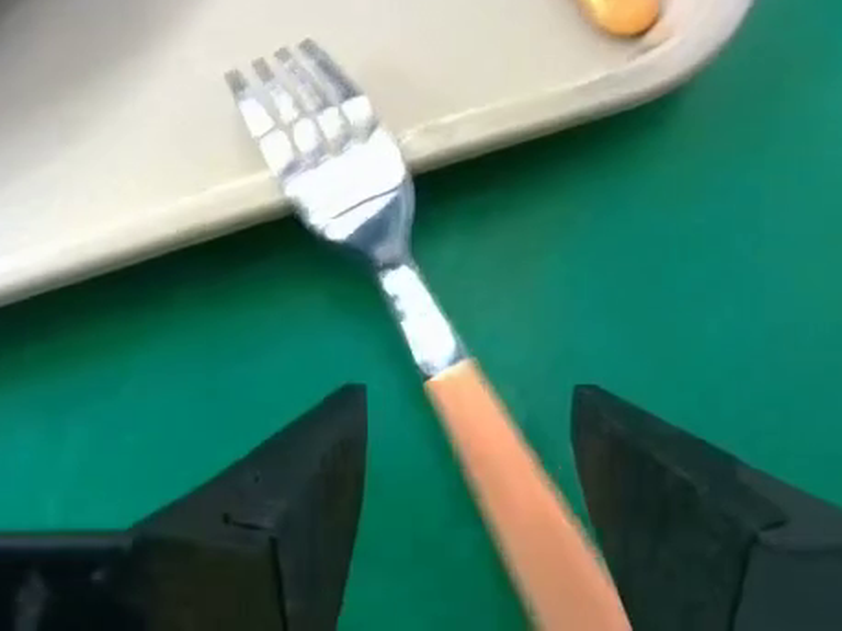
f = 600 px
(1) How far must the fingertips go to be at the handle at (552, 560)? Measure in inches.
Solution: 2.1 in
(2) Exercise: find the lateral displacement from the fingertips to the fork at (328, 146). Measure in inches.
Solution: 1.3 in to the left
(3) Tell me how much farther the gripper must advance to line up with the fork at (328, 146). Measure in inches.
Solution: 2.3 in
(4) My camera shows the fork at (328, 146); should I move up or down in this frame to point straight at it?
Solution: Up
